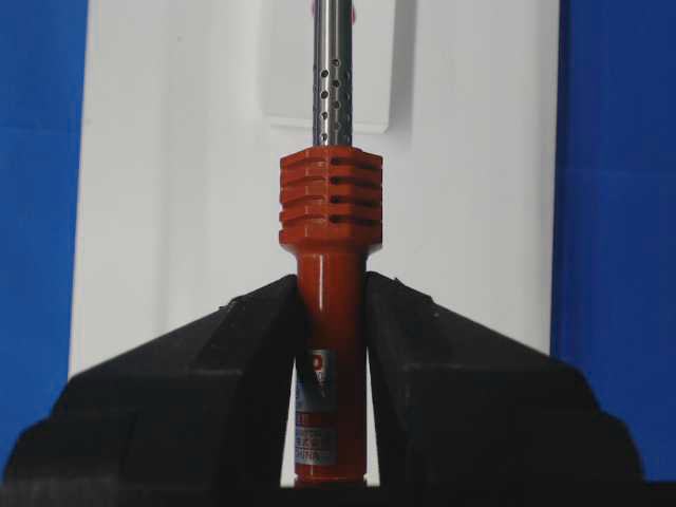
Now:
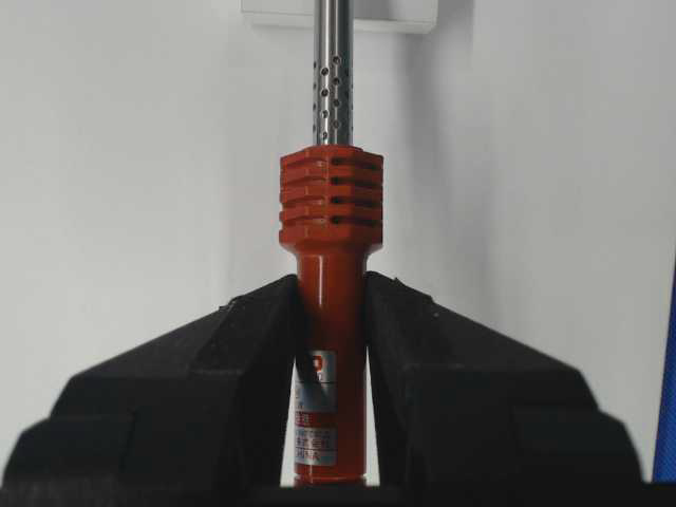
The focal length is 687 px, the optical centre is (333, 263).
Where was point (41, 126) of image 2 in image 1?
[129, 191]
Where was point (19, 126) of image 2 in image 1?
[114, 191]
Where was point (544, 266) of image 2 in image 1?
[467, 294]
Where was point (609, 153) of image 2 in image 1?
[507, 219]
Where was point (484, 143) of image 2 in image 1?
[424, 210]
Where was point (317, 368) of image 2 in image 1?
moved
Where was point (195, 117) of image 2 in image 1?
[233, 189]
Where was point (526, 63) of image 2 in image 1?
[450, 160]
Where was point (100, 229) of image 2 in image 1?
[164, 262]
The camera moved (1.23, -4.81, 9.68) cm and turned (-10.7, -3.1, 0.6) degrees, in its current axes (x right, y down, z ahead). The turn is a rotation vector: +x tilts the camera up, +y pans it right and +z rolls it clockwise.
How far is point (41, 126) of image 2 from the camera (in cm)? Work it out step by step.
Match in image 1: (129, 191)
Lens distortion: small
Without the rotation = (129, 191) rotated by (10.7, 3.1, -0.6) degrees = (161, 61)
Shift in x = 161 - 41 = 120 px
Pixels from centre = 161 - 333 = -172 px
Depth = (focal length · move right - pixels from centre · move ahead) / shift = (687 · 1.23 - (-172) · 9.68) / 120 = (845.01 - (-1664.96)) / 120 = 2509.97 / 120 = 20.9 cm
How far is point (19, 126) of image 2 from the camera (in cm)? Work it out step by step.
Match in image 1: (114, 191)
Lens distortion: small
Without the rotation = (114, 191) rotated by (10.7, 3.1, -0.6) degrees = (146, 62)
Shift in x = 146 - 19 = 127 px
Pixels from centre = 146 - 333 = -187 px
Depth = (focal length · move right - pixels from centre · move ahead) / shift = (687 · 1.23 - (-187) · 9.68) / 127 = (845.01 - (-1810.16)) / 127 = 2655.17 / 127 = 20.9 cm
